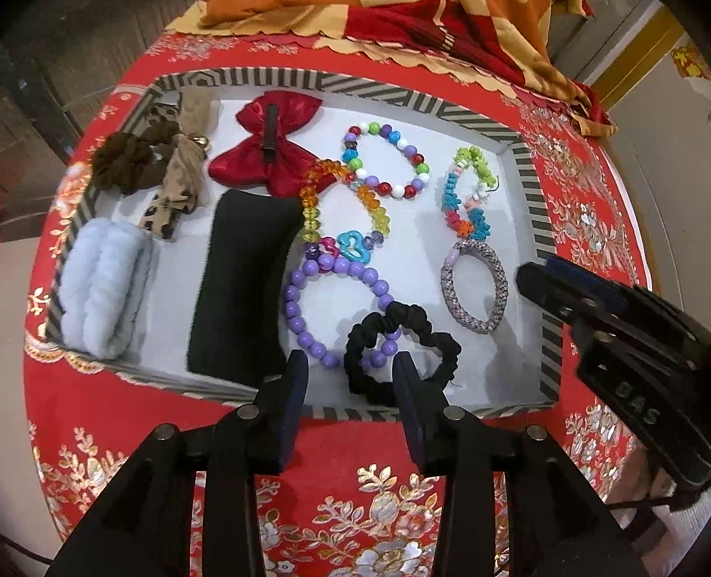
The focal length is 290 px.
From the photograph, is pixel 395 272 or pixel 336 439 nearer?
pixel 336 439

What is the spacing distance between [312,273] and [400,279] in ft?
0.18

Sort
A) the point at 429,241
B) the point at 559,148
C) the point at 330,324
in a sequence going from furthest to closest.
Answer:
the point at 559,148, the point at 429,241, the point at 330,324

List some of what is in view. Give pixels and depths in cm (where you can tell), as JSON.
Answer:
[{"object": "green-and-blue charm bracelet", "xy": [468, 194]}, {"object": "purple bead bracelet", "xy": [334, 309]}, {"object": "red bow", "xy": [269, 143], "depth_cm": 16.3}, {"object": "striped-rim tray", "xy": [523, 156], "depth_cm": 19.8}, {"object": "black scrunchie", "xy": [444, 349], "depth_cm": 16.1}, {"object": "multicolour bead bracelet", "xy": [387, 160]}]

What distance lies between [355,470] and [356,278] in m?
0.12

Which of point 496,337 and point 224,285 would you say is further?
point 496,337

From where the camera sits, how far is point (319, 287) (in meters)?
0.17

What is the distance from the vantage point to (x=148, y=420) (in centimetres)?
12.7

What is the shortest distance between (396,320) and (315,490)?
0.11 metres

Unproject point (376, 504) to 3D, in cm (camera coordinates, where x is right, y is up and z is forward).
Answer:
(1.4, -13.6, 14.2)

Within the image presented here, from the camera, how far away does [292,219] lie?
14.6 centimetres

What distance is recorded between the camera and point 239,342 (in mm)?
128

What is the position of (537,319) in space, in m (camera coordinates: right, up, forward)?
(0.132, -0.022, 0.175)

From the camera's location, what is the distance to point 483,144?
0.22 metres

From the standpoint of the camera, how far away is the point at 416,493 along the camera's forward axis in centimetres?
14.8

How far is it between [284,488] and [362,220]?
177 millimetres

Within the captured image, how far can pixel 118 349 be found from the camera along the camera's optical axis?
11.5cm

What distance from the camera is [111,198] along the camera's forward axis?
5.71 inches
